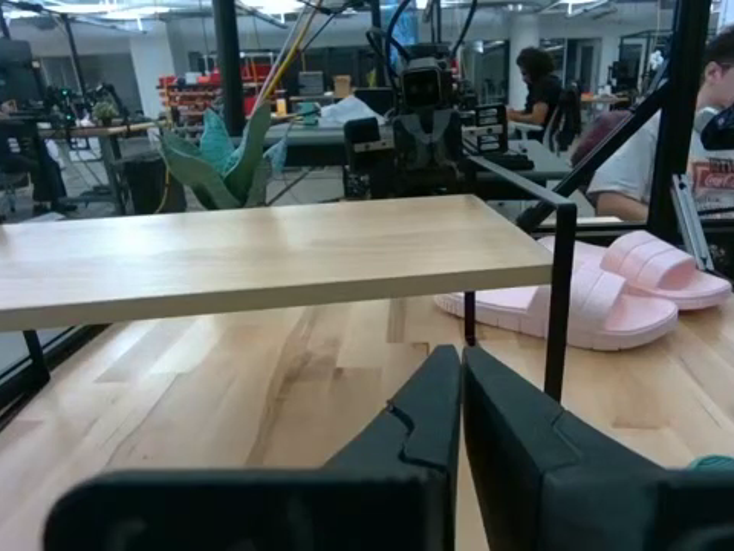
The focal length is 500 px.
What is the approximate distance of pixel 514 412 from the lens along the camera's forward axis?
7.1 centimetres

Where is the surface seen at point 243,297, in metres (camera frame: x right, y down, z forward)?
(-0.060, 0.011, 0.251)

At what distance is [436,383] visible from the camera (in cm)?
8.3

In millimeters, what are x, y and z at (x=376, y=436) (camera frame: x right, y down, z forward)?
(1, 22, 66)

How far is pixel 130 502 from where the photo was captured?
0.037 meters

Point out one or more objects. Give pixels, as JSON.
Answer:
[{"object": "shelf", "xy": [228, 260]}]

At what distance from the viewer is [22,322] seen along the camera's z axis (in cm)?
25.6

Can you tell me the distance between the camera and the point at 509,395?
0.252 ft

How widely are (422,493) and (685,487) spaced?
19 mm

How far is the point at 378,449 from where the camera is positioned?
6.2 centimetres

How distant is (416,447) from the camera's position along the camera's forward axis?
0.062m

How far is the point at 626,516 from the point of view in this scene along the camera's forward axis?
0.121 ft
